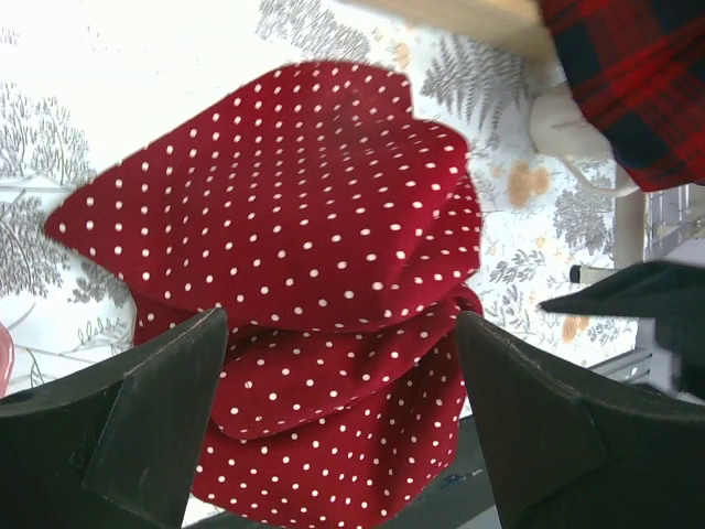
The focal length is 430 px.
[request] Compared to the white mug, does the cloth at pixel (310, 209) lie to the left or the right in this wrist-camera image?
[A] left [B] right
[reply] [A] left
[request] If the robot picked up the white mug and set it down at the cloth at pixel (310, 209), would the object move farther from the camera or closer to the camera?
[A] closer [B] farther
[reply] [A] closer
